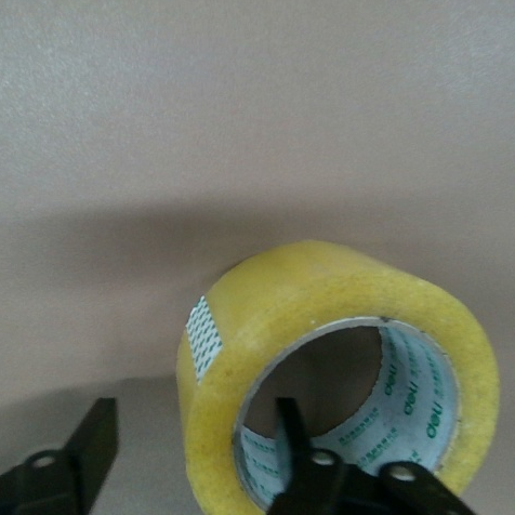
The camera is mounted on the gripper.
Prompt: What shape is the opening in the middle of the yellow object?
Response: The opening is round.

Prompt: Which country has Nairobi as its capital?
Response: Kenya

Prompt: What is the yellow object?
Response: It is a roll of packing tape.

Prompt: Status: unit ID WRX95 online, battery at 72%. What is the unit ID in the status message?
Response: The unit ID is WRX95.

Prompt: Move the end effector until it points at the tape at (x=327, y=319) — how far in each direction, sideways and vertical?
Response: Go 4.1 cm right and 4.9 cm up.

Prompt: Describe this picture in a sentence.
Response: A roll of yellowish packing tape sits on a plain greyish-beige surface, with black gripper fingers reaching in from the bottom edge.

